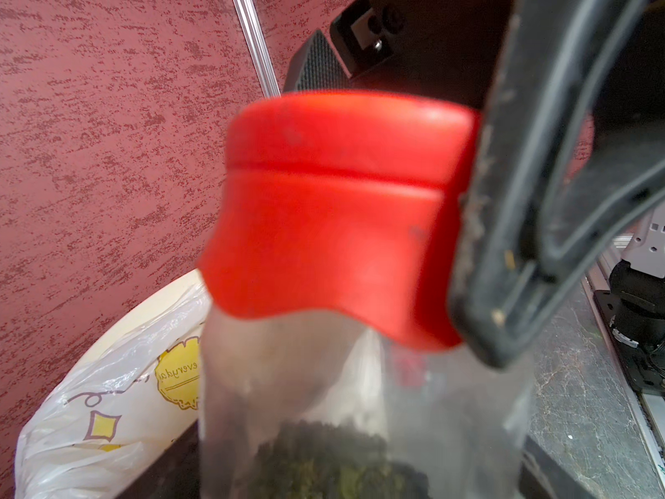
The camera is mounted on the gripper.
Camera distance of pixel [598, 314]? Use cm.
It's about 48.1 centimeters away.
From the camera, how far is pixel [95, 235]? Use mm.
It's about 465 millimeters away.
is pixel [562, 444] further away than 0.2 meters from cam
yes
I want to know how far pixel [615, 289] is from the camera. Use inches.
That's 15.4 inches.
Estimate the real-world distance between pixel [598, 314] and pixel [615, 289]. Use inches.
I'd say 4.8 inches.
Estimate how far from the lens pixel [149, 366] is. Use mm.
Roughly 268 millimeters.
